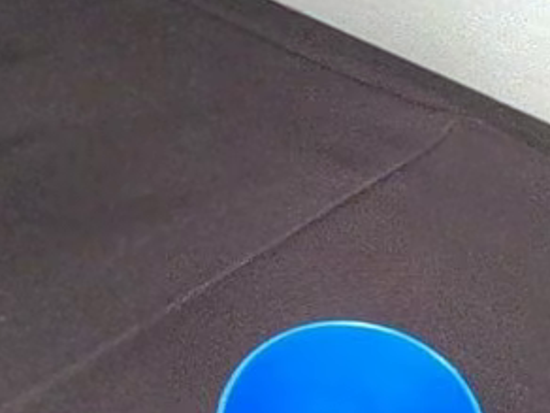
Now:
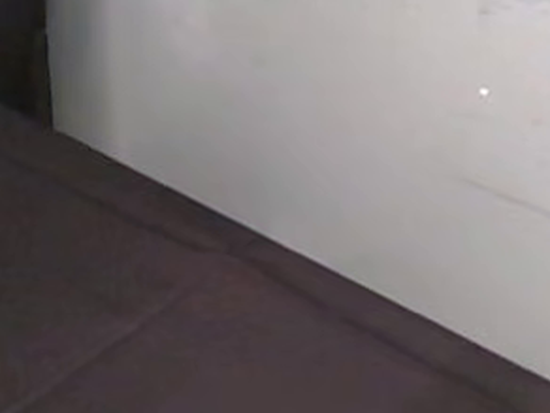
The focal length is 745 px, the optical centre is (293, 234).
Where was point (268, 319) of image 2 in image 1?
[525, 184]
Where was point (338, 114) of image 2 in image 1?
out of view
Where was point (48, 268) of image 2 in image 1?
[266, 118]
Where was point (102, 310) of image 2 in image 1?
[334, 162]
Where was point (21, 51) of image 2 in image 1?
out of view
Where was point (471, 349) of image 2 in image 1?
out of view
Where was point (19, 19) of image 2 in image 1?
out of view
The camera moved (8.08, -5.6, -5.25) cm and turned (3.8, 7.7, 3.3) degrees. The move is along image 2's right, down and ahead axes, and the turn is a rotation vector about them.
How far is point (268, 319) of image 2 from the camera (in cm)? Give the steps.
Match in image 1: (525, 184)
Lens distortion: small
Without the rotation = (525, 184) rotated by (-3.8, -7.7, -3.3) degrees = (417, 224)
Disparity in x = 417 − 268 = 149 px
Pixels from centre = 417 − 293 = 124 px
Depth = (focal length × move right − pixels from centre × move ahead) / disparity = (745 × 8.08 − 124 × (-5.25)) / 149 = (6019.6 − (-651)) / 149 = 6670.6 / 149 = 44.8 cm
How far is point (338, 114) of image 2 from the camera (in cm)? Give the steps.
Match in image 1: out of view, so can't triangulate
Depth by eye ≈ 75.8 cm
